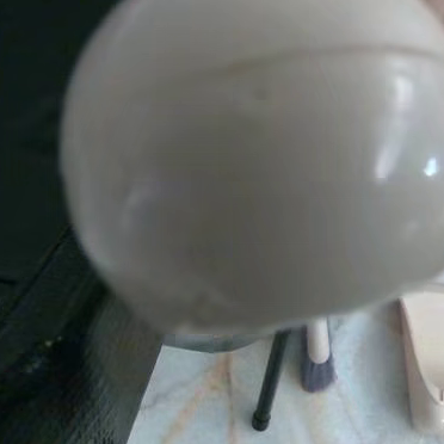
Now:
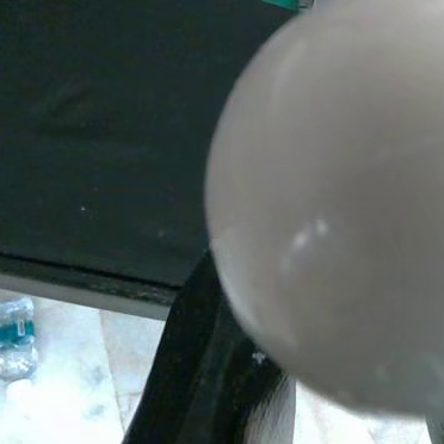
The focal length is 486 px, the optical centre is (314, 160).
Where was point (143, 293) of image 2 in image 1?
hidden
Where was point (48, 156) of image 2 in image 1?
[34, 173]
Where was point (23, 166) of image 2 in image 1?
[7, 183]
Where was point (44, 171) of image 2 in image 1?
[30, 188]
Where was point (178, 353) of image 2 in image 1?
on the gripper
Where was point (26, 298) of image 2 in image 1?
hidden
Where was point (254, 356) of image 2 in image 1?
on the gripper
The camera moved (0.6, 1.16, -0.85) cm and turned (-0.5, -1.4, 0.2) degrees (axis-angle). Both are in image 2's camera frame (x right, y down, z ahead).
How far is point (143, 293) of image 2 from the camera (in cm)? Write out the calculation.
In image 1: hidden, so can't triangulate
Depth by eye ≈ 36.5 cm
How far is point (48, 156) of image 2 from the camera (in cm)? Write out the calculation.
In image 1: (34, 173)
Lens distortion: small
With the camera's turn undone = (34, 173) rotated by (0.5, 1.4, -0.2) degrees = (50, 170)
Shift in y = 170 - 156 = 14 px
Pixels from centre = 170 - 160 = 10 px
Depth = (focal length · move down - pixels from centre · move ahead) / shift = (486 · 1.16 - 10 · (-0.85)) / 14 = (563.76 - (-8.5)) / 14 = 572.26 / 14 = 40.9 cm
